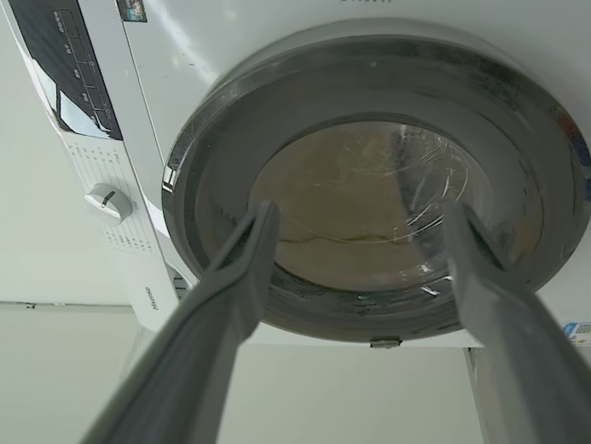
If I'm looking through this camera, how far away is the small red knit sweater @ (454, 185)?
Can't see any small red knit sweater
Is the spot at (32, 55) nearer than 350 mm to the camera or not? Yes or no?
No
how far away is the spot at (459, 356) from the camera in this shot
Around 1462 mm
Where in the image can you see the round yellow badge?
Round yellow badge not found
Point to a door, then give the depth in mm.
(220, 170), 455 mm
